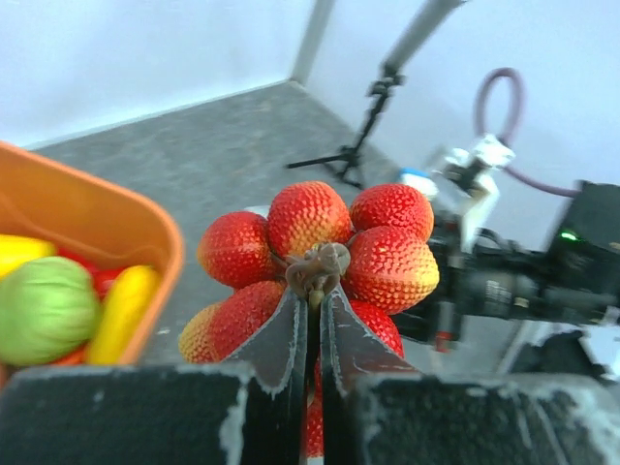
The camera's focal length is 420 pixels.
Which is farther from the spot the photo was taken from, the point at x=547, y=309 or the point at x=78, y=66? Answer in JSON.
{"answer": "point at x=78, y=66"}
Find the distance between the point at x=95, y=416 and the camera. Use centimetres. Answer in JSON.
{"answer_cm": 3.3}
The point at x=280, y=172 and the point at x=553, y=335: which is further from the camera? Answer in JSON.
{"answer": "point at x=280, y=172"}
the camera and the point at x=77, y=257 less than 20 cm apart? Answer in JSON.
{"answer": false}
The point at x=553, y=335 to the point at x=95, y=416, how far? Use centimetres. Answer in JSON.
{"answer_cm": 61.8}
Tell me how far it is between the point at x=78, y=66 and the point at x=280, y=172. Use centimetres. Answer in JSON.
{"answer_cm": 34.8}
